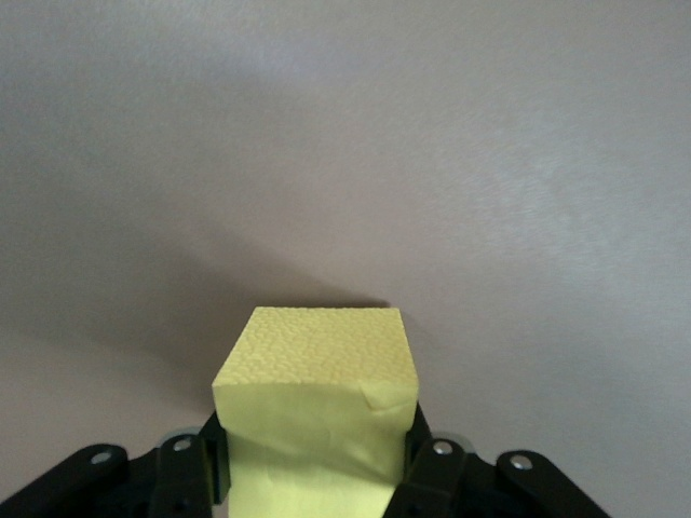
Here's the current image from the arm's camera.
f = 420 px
- Which lies at the greater depth: the surface at (259, 387) or the surface at (273, 270)? Use a full sentence.
- Seen from the camera, of the surface at (259, 387) and the surface at (273, 270) the further one is the surface at (273, 270).
- Find which of the surface at (275, 112) and the surface at (458, 450) lies farther from the camera. Use a full sentence.
- Of the pair the surface at (275, 112) and the surface at (458, 450), the one farther out is the surface at (275, 112).
- How much distance separates the camera from the surface at (637, 383)? Round it. Use a full sentence.
- The z-distance from the camera to the surface at (637, 383) is 7 inches.
- How far does the surface at (655, 383) lie from the point of view of this shot? Round it. Use a full sentence.
- The surface at (655, 383) appears at a camera distance of 7 inches.
- Where along the depth axis is the surface at (207, 163), counting from the camera? Round it. Use a full sentence.
- The surface at (207, 163) has a depth from the camera of 6 inches.
- Please give distance of the surface at (637, 383) from the surface at (259, 387). Round it. Use a full sentence.
- The surface at (637, 383) and the surface at (259, 387) are 7 inches apart.
